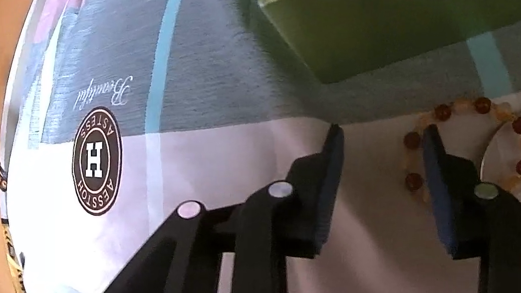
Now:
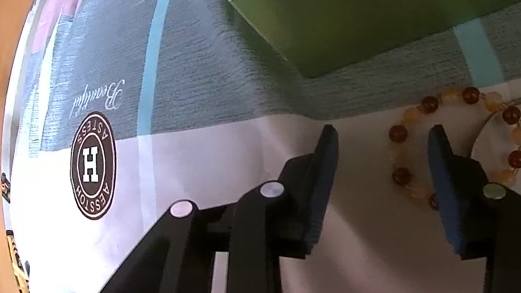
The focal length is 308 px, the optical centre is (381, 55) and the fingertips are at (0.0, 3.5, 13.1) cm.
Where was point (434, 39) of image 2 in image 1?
[448, 50]
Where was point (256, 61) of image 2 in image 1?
[272, 64]
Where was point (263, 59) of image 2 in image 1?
[279, 62]
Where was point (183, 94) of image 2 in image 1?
[195, 93]
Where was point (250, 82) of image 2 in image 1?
[265, 84]
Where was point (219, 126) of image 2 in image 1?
[232, 127]
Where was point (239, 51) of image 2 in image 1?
[255, 53]
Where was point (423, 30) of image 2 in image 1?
[438, 41]
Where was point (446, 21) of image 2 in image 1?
[460, 34]
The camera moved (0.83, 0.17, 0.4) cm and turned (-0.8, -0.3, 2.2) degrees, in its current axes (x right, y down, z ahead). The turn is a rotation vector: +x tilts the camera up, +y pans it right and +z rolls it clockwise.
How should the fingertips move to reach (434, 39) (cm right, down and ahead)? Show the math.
In image 1: (448, 50)
Lens distortion: small
With the camera's turn undone = (448, 50) rotated by (0.8, 0.3, -2.2) degrees = (449, 43)
Shift in x = 449 - 434 = 15 px
Pixels from centre = 449 - 381 = 68 px
Depth = (focal length × move right - pixels from centre × move ahead) / shift = (308 × 0.83 - 68 × 0.4) / 15 = (255.64 - 27.2) / 15 = 228.44 / 15 = 15.2 cm
Right of the camera = (x - centre x) × depth / focal length = (434 - 381) × 15.2 / 308 = 2.6 cm
Down from the camera = (y - centre y) × depth / focal length = (39 - 55) × 15.2 / 308 = -0.8 cm
From the fingertips = (right, down, depth) - fingertips = (2.6, -0.8, 15.2) - (0.0, 3.5, 13.1) = (2.6, -4.3, 2.1) cm
If I closed now, would that point be between the fingertips? no
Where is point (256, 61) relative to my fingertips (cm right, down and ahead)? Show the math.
In image 1: (272, 64)
Lens distortion: too large to triangulate
Depth by eye ≈ 14.2 cm
Right of the camera ≈ -6.1 cm
Down from the camera ≈ 0.3 cm
From the fingertips = (right, down, depth) - fingertips = (-6.1, 0.3, 14.2) - (0.0, 3.5, 13.1) = (-6.1, -3.2, 1.1) cm
If I closed now, would that point be between the fingertips? no
